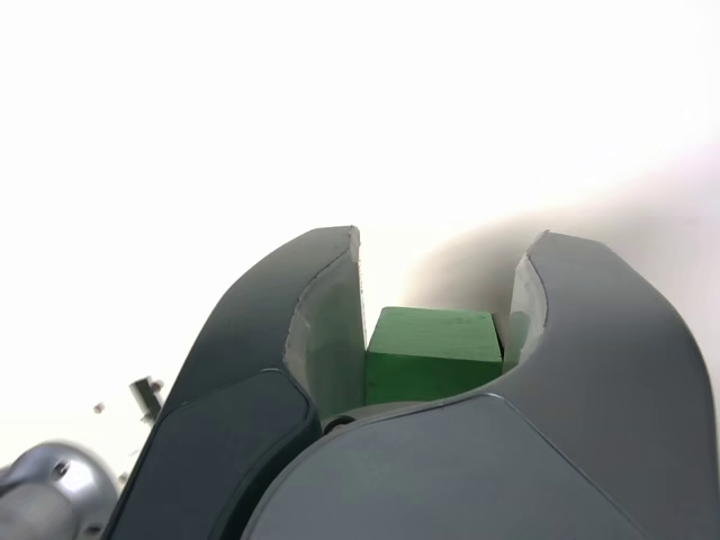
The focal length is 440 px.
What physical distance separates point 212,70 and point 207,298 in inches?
6.30

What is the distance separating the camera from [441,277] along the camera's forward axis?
0.959 ft

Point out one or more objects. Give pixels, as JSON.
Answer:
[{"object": "green cube", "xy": [434, 354]}]

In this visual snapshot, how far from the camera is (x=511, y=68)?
258 mm

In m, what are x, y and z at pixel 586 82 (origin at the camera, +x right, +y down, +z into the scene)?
(0.133, -0.109, 0.252)

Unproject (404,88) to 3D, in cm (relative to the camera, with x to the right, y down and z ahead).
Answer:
(3.0, -11.3, 27.2)

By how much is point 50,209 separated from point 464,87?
1.046 feet

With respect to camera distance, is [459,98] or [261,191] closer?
[459,98]

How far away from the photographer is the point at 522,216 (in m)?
0.275

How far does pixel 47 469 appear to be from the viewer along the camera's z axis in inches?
14.54

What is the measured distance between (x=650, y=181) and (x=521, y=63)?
0.104 metres

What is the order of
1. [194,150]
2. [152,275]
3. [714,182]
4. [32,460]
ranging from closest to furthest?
[714,182], [194,150], [152,275], [32,460]

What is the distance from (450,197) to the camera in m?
0.280

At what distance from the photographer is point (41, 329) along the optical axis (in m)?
0.363

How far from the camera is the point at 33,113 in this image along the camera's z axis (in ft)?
1.065

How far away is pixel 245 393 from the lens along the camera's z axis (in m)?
0.071

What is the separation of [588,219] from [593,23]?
0.365ft

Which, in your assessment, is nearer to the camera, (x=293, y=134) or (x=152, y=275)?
(x=293, y=134)
